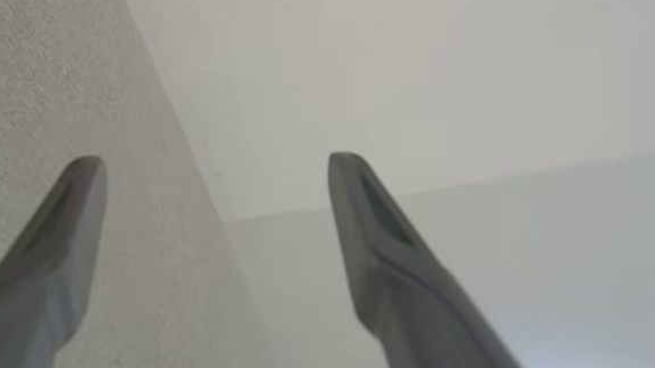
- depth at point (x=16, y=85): 8.2 inches.
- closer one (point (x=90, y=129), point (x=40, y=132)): Point (x=40, y=132).
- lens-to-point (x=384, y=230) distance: 3.3 inches.
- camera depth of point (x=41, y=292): 2.7 inches.
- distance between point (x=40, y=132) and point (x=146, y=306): 4.8 inches.
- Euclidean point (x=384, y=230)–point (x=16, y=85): 7.4 inches.
